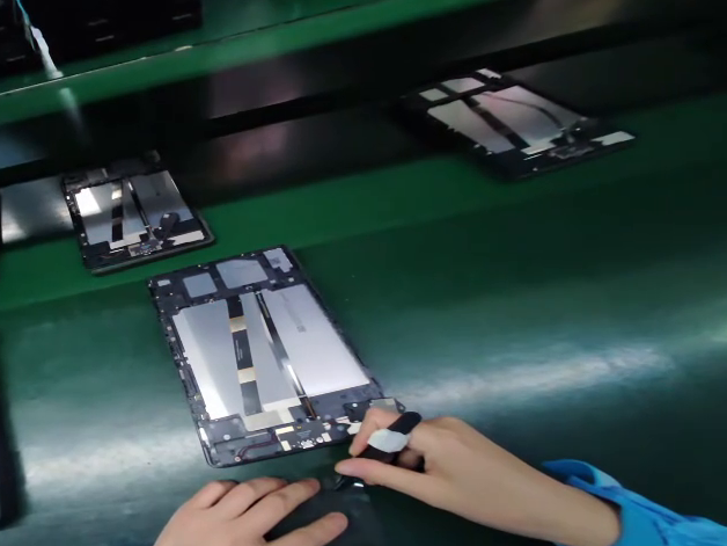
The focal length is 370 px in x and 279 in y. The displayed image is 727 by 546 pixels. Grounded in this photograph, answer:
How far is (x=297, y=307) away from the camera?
1.158 ft

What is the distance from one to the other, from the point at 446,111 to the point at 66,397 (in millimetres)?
652

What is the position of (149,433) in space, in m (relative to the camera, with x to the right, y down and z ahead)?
(-0.166, 0.181, 0.260)

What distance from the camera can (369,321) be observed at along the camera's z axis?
0.38m

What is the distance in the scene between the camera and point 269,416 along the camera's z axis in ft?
0.91

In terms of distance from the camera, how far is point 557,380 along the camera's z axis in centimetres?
38.8

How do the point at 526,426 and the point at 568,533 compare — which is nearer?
the point at 568,533

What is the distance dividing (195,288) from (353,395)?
189 mm

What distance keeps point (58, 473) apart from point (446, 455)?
0.969 feet

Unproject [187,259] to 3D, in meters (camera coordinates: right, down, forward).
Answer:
(-0.186, -0.028, 0.399)

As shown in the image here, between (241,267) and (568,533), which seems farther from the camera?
(241,267)

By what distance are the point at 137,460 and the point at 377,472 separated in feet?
0.61

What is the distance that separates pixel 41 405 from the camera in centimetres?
24.3

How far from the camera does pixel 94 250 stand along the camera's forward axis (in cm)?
36.5

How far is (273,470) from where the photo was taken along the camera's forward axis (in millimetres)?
270

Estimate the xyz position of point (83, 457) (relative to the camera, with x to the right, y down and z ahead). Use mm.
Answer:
(-216, 205, 227)

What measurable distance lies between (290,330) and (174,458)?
0.18 metres

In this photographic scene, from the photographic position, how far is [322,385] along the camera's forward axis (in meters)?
0.30

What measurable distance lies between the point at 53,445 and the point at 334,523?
24.3cm

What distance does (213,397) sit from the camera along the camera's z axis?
0.28 m
